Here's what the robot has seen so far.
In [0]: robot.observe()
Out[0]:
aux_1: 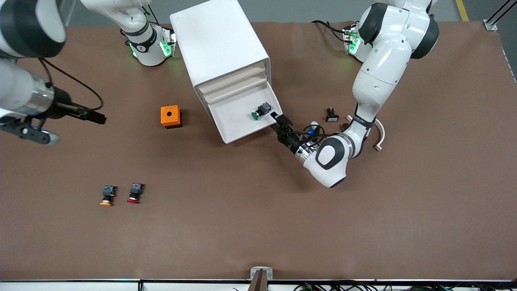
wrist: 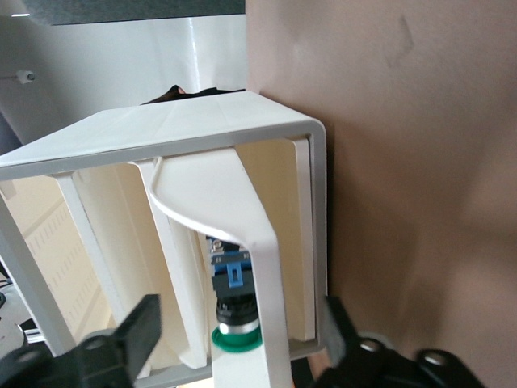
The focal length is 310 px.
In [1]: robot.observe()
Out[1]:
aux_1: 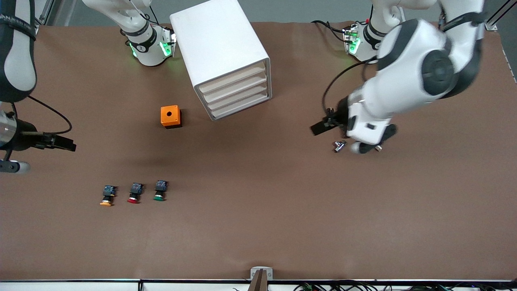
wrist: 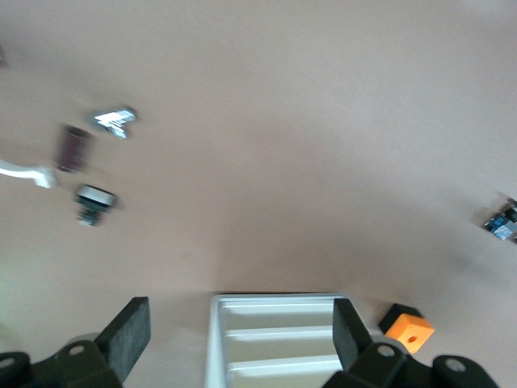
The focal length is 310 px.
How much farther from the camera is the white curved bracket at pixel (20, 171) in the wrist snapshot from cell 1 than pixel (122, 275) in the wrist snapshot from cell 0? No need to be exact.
13 centimetres.
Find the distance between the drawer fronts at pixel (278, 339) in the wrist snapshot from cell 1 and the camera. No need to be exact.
57 centimetres.
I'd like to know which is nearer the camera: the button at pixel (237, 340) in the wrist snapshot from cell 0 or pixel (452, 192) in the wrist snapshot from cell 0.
Pixel (452, 192) in the wrist snapshot from cell 0.
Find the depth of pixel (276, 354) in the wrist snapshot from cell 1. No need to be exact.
54 centimetres.
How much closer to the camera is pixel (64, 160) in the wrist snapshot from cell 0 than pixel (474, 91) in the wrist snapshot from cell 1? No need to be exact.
27 centimetres.
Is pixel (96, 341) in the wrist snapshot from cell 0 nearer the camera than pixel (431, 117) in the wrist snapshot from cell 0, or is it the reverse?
Pixel (96, 341) in the wrist snapshot from cell 0.
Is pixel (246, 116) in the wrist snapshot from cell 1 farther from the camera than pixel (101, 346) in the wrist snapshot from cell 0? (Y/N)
Y.
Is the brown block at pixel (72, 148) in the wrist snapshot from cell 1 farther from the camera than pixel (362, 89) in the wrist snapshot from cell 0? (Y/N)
Y.
